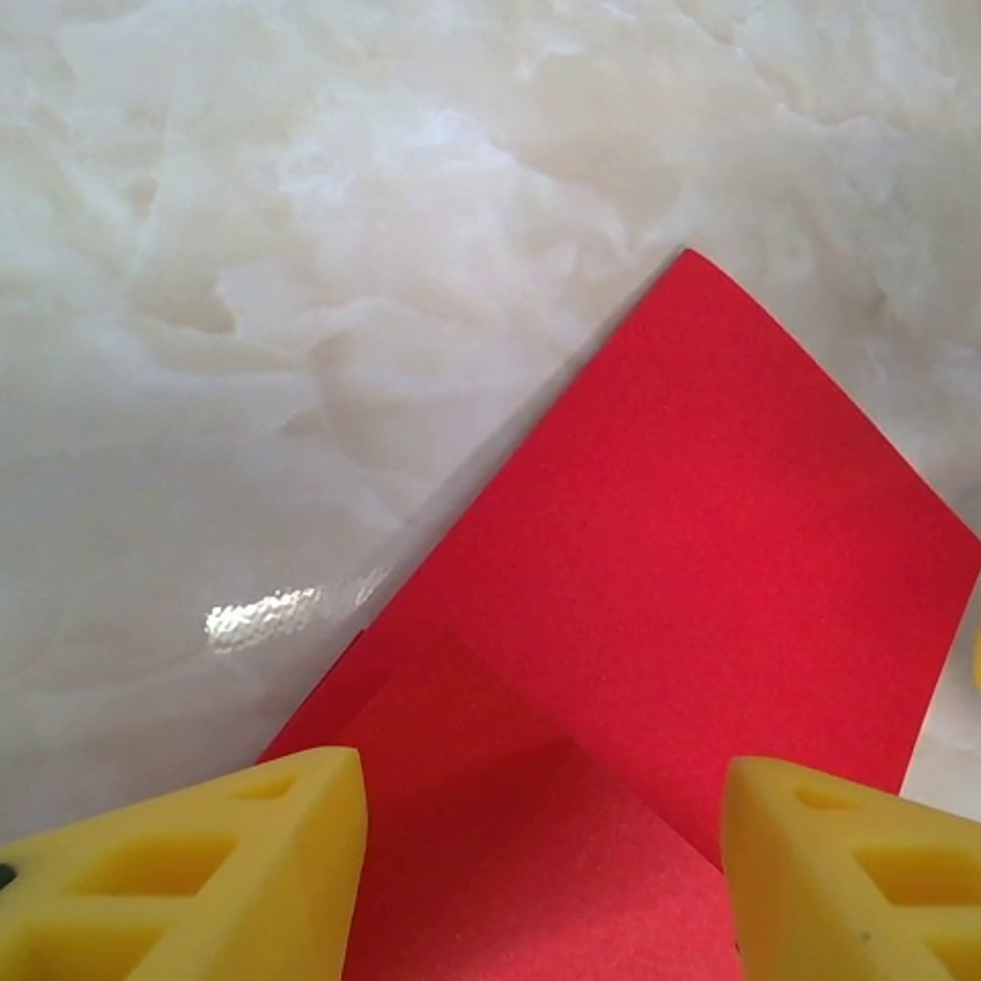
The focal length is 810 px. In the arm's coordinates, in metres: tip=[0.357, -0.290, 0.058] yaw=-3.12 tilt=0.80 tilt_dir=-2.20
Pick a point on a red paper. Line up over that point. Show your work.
Red paper: at (706, 571)
Spot straight below the gripper: (437, 753)
Offset right in the image: about 0.057 m
Offset up in the image: about 0.030 m
Image right, in the arm's axes = (cos(yaw), sin(yaw)) = (cos(-3.12), sin(-3.12)) = (-1.000, -0.022)
Image up, in the arm's axes = (-sin(yaw), cos(yaw)) = (0.022, -1.000)
Move = offset right * image right + offset up * image up = 0.057 * (-1.000, -0.022) + 0.030 * (0.022, -1.000) = (-0.056, -0.031) m
Target = tip + move = (0.357, -0.290) + (-0.056, -0.031) = (0.301, -0.321) m
Distance to move = sqrt((-0.056)^2 + (-0.031)^2) = 0.064 m
Lined up before the move (within 0.02 m)? 0.064 >= 0.02, so no
